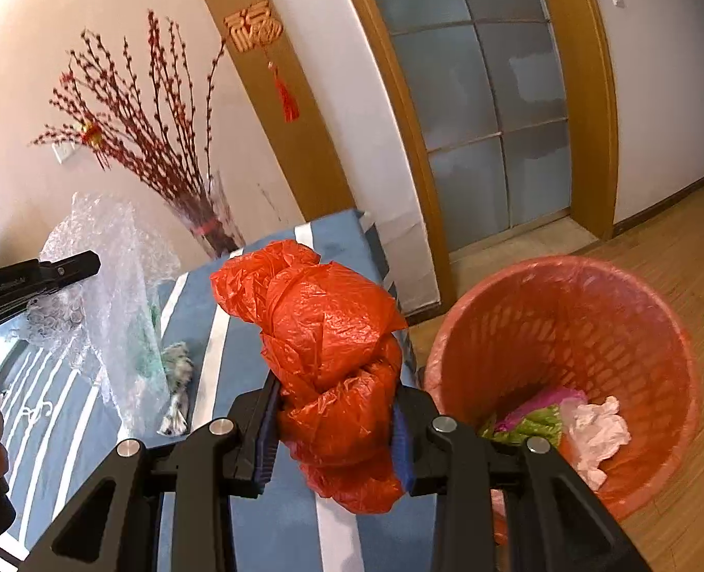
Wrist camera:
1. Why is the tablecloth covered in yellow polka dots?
The tablecloth is actually blue with white stripes, not yellow polka dots.
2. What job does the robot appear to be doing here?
Throwing away trash
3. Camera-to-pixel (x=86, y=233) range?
Its depth is about 0.181 m.
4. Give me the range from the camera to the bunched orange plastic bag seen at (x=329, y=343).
0.099 m, roughly.
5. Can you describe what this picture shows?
A black gripper holds a crumpled red-orange plastic bag over a table with a blue and white striped cloth, beside an orange waste basket on a wooden floor.
